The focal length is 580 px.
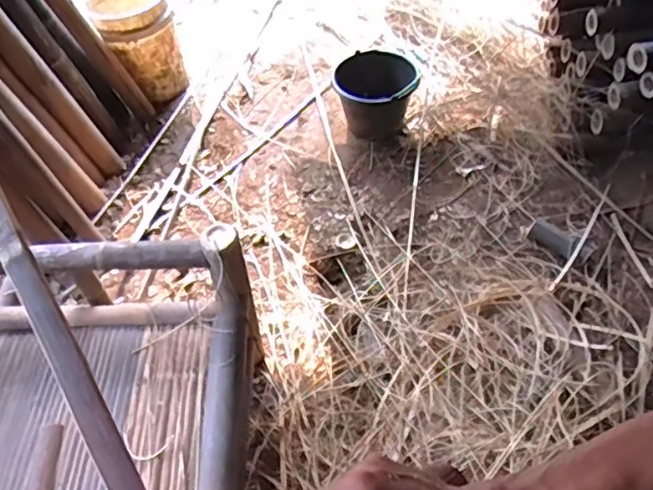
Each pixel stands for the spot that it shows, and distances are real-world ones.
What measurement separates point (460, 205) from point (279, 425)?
0.85 meters

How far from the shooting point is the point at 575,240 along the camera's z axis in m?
1.64

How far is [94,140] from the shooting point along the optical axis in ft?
5.74

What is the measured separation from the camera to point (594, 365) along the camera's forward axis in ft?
4.56

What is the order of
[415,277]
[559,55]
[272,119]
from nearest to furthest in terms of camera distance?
[415,277] → [559,55] → [272,119]

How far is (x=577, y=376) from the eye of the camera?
4.508ft

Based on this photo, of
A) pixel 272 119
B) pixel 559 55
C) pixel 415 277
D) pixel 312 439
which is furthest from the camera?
pixel 272 119

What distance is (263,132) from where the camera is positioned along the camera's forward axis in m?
1.96

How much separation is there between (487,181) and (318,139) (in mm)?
559

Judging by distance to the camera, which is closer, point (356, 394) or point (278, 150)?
point (356, 394)

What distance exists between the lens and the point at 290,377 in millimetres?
1411

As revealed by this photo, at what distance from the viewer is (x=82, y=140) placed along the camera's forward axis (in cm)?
171.1

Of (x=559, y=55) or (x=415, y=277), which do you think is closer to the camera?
(x=415, y=277)

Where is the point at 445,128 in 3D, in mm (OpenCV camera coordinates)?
(389, -382, 1896)

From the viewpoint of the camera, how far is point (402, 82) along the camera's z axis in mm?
1853

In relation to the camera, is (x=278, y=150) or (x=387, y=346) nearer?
(x=387, y=346)

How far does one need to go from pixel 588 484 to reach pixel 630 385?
1.24 meters

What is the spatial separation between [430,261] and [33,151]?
1089 millimetres

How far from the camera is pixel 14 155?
143.7cm

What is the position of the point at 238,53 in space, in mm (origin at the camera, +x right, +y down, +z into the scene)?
(-328, -713, 2157)

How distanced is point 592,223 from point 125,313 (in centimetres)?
128.1

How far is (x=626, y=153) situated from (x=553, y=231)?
1.072 ft

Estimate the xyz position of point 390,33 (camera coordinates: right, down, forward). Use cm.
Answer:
(23.9, -78.4, 214.9)
